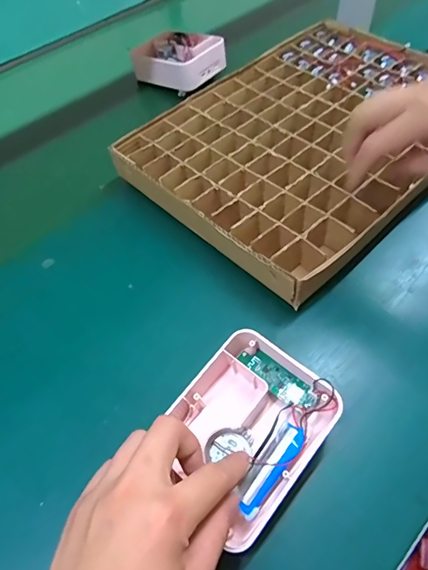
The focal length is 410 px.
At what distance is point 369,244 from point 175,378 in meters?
0.226

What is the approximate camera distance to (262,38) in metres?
1.005

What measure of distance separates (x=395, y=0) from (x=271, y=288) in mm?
1034

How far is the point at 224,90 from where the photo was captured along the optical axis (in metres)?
0.556

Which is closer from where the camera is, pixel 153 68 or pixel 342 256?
pixel 342 256

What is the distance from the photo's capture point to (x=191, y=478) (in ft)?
0.759

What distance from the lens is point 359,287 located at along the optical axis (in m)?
0.413

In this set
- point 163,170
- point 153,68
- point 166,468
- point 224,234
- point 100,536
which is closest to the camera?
point 100,536

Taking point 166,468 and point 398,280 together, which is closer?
point 166,468

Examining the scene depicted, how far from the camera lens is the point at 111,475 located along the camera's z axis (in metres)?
0.231

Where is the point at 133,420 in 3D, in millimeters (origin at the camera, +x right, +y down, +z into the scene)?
(-76, 129, 390)

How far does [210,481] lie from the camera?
0.228 metres

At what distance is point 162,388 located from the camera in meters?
0.410

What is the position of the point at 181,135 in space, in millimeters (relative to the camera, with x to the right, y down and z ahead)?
(-40, -182, 500)

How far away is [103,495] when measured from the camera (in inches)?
8.63

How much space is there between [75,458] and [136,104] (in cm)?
56.6

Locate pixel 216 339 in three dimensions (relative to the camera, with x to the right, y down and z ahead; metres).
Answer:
(0.002, 0.058, 0.433)

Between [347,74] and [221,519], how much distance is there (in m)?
0.538

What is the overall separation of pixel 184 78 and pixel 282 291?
398mm

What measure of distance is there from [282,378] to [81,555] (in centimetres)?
18.4

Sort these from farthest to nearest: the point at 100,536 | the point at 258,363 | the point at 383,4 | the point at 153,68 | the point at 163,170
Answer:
the point at 383,4 > the point at 153,68 > the point at 163,170 > the point at 258,363 > the point at 100,536

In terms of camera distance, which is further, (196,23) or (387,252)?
(196,23)

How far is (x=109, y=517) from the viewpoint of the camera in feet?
0.675
